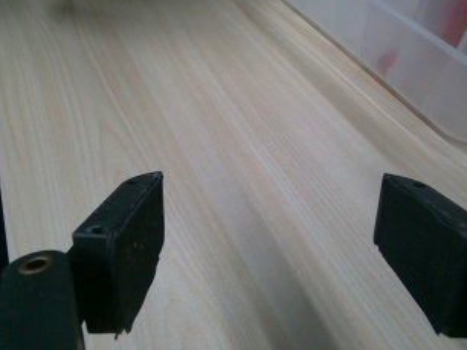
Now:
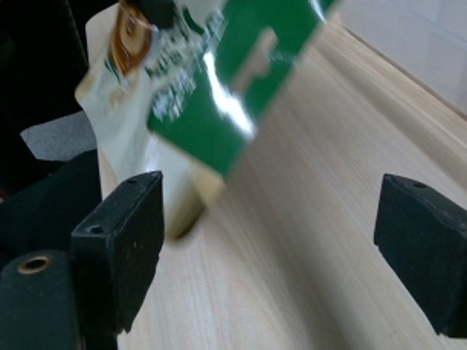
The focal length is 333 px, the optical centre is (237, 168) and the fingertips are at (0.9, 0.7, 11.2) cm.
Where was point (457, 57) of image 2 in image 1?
[359, 9]
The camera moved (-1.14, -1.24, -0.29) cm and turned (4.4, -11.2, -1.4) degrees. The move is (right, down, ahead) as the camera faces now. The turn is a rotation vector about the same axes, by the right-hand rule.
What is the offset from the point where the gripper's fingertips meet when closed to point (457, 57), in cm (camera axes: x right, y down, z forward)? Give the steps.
Match in image 1: (359, 9)
Lens distortion: small
Without the rotation = (359, 9) rotated by (-4.4, 11.2, 1.4) degrees = (438, 30)
Shift in y = 30 - 57 = -27 px
Pixels from centre = 30 - 168 = -138 px
Depth = (focal length · move down - pixels from centre · move ahead) / shift = (333 · (-1.24) - (-138) · (-0.29)) / (-27) = (-412.92 - 40.02) / (-27) = -452.94 / (-27) = 16.8 cm
Right of the camera = (x - centre x) · depth / focal length = (457 - 237) · 16.8 / 333 = 11.1 cm
Down from the camera = (y - centre y) · depth / focal length = (57 - 168) · 16.8 / 333 = -5.6 cm
Offset = (right, down, depth) - fingertips = (11.1, -5.6, 16.8) - (0.9, 0.7, 11.2) = (10.2, -6.3, 5.6) cm
Between the fingers? no
